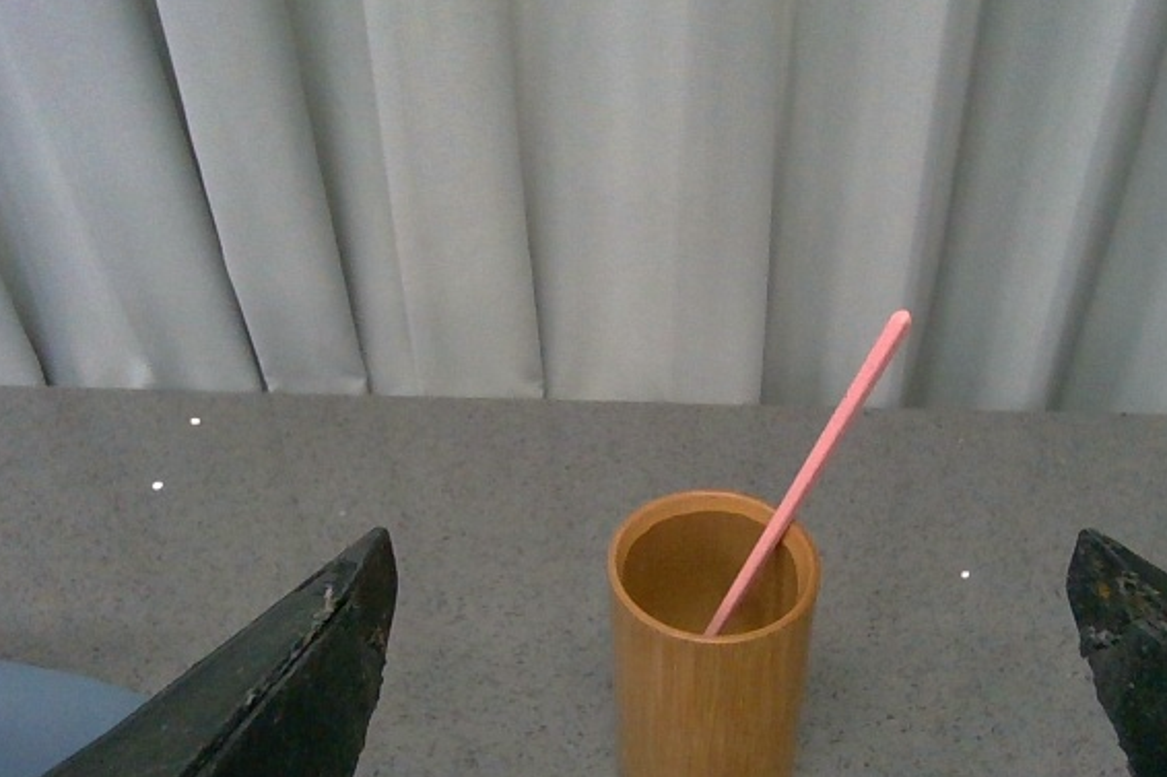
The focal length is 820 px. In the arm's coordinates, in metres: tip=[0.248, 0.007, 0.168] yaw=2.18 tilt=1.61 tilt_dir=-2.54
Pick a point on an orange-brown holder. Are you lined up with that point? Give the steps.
Orange-brown holder: pixel (714, 689)
Going straight down, the gripper lands: below the image
Offset right in the image: about 0.010 m
Offset up in the image: about 0.128 m
Image right, in the arm's axes = (cos(yaw), sin(yaw)) = (cos(2.18), sin(2.18)) = (-0.572, 0.820)
Image up, in the arm's axes = (-sin(yaw), cos(yaw)) = (-0.820, -0.572)
Move = offset right * image right + offset up * image up = 0.010 * (-0.572, 0.820) + 0.128 * (-0.820, -0.572) = (-0.111, -0.065) m
Goal = tip + move = (0.248, 0.007) + (-0.111, -0.065) = (0.137, -0.058) m
Distance to move = sqrt((-0.111)^2 + (-0.065)^2) = 0.129 m
Lined up (within 0.02 m)? 0.129 >= 0.02, so no
